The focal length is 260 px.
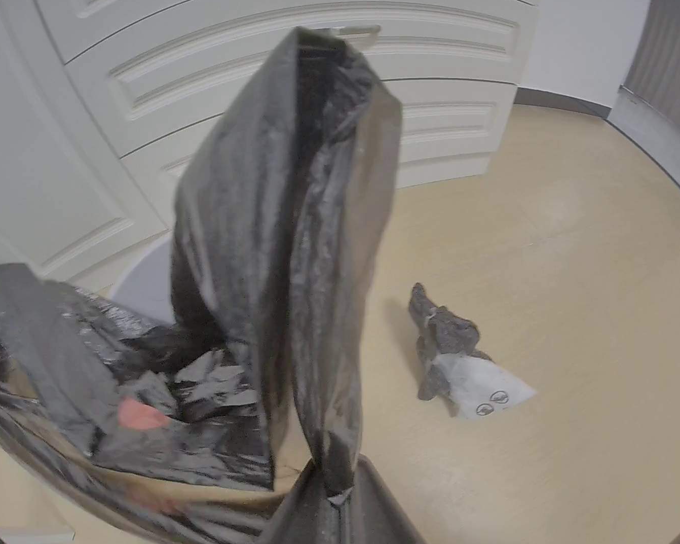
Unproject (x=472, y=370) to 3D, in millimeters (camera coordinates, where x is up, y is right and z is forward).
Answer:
(-121, 172, 299)

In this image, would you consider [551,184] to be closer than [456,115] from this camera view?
No

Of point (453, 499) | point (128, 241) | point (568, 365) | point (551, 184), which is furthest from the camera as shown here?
point (551, 184)

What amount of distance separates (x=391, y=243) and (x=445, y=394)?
312 millimetres

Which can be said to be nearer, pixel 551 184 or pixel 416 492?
pixel 416 492

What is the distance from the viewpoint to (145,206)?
43.2 centimetres

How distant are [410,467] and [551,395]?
10.67 inches

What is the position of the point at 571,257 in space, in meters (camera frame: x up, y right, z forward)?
(0.055, 0.544, 0.504)

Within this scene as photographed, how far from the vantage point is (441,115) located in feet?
1.64

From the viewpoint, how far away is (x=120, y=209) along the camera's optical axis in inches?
16.19

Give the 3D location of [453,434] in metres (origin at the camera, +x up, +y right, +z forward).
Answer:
(-0.228, 0.168, 0.316)

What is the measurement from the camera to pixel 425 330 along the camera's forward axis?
0.33m

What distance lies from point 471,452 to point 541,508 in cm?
16.0

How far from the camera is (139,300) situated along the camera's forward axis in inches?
9.12

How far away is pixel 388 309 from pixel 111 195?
0.55 m

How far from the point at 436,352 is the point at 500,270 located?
28.1cm

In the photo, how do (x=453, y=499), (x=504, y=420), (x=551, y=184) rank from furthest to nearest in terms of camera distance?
(x=551, y=184), (x=504, y=420), (x=453, y=499)

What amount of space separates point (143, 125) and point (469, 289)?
24.40 inches

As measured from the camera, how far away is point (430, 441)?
313 millimetres

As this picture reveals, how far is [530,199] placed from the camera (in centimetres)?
62.3

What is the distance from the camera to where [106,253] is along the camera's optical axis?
0.46 metres

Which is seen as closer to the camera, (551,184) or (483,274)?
(483,274)

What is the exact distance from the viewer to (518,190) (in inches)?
25.28
